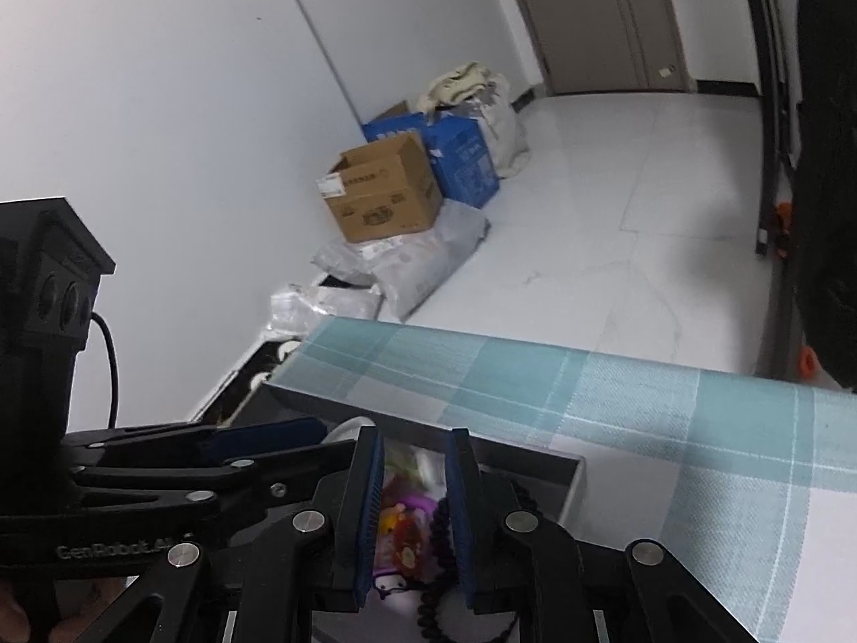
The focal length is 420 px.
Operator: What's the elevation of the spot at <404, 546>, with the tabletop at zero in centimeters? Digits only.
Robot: 3
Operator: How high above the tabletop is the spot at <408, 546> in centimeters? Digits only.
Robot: 3
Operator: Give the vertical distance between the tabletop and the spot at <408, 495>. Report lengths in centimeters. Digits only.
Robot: 3
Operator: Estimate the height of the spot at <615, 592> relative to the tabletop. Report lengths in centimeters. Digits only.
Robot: 11
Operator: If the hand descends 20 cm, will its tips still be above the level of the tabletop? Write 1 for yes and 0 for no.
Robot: 0
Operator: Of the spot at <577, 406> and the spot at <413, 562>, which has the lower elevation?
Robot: spot at <577, 406>
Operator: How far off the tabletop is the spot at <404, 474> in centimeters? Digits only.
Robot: 3
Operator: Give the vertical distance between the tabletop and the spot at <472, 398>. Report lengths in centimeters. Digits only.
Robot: 0
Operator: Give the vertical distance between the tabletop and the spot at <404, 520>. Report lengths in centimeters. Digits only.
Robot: 3
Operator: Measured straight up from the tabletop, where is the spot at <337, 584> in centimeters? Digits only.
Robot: 12
